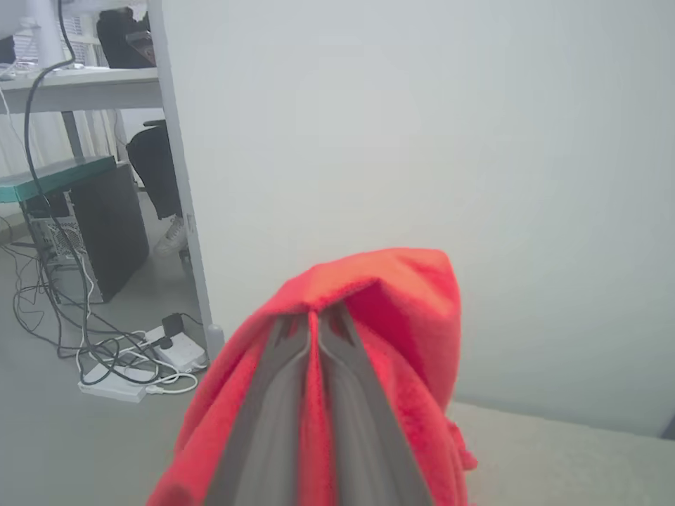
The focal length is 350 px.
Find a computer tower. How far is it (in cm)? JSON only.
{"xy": [95, 206], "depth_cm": 124.4}
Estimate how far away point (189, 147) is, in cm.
60.5
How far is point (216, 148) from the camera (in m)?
0.594
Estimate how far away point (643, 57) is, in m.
0.409
